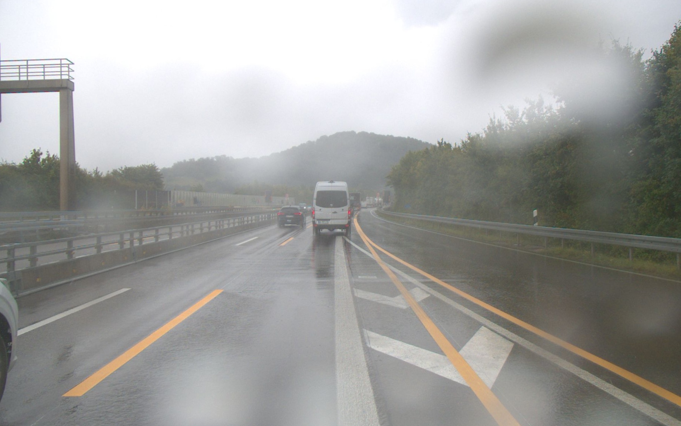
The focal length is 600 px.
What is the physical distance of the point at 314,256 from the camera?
29.9 meters

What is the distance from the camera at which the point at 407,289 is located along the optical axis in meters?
11.3

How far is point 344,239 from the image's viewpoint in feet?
88.9

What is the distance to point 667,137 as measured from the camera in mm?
18856

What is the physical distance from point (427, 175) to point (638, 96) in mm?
41830

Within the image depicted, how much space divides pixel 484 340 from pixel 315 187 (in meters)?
23.3

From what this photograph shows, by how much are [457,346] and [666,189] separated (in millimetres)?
15861

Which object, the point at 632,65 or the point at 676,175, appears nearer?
the point at 676,175

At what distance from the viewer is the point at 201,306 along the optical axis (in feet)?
30.5

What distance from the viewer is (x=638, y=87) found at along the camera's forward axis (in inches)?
845

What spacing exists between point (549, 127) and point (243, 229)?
55.7ft

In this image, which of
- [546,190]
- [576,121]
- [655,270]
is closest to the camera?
[655,270]

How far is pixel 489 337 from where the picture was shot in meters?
7.05

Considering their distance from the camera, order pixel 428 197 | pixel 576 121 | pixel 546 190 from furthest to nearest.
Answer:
pixel 428 197 > pixel 546 190 > pixel 576 121

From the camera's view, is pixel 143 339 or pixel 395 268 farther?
pixel 395 268

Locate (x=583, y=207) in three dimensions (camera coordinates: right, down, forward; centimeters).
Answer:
(1033, -24, 2556)

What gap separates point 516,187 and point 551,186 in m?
5.00

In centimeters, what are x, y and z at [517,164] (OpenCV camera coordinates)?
(1013, -266, 3451)

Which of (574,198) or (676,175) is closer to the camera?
(676,175)

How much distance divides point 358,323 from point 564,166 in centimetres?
2243

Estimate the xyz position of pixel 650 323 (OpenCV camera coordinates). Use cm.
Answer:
(1024, 348, 1985)

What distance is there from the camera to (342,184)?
98.3 feet

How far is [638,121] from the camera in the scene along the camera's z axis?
21.6 metres
